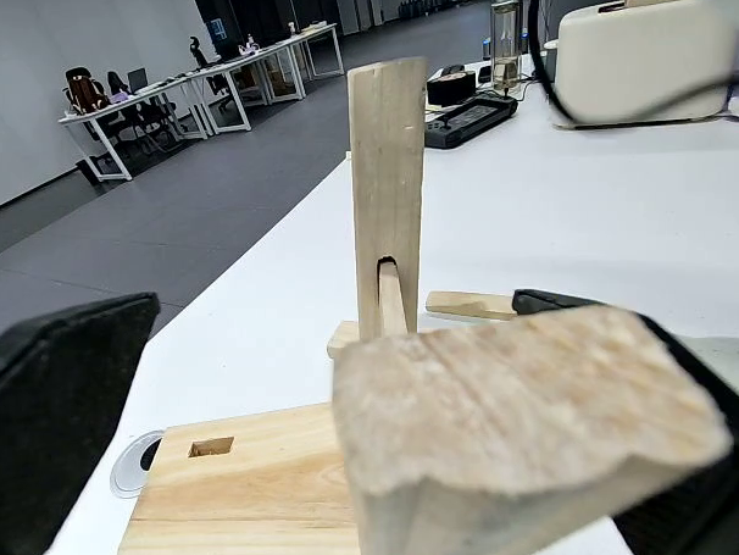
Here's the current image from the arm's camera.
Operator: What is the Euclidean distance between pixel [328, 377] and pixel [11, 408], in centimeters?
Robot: 30.2 cm
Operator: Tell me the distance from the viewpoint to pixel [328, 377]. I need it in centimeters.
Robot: 34.1 cm
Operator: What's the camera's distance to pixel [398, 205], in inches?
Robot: 5.8 in
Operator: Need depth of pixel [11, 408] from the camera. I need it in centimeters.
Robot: 4.9 cm
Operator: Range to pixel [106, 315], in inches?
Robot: 2.9 in
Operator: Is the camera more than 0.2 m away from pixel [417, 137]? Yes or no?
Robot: No
